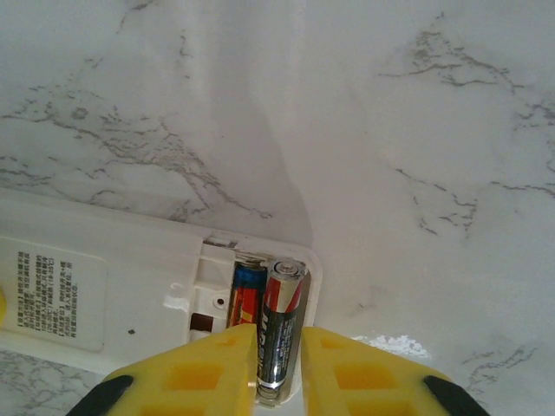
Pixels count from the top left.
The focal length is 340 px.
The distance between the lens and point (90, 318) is 4.1 inches.
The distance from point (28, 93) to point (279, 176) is 3.5 inches.
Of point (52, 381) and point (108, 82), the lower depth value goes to point (108, 82).
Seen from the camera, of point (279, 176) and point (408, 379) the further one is point (279, 176).
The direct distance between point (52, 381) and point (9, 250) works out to 2.4 inches.
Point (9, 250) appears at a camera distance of 4.1 inches.
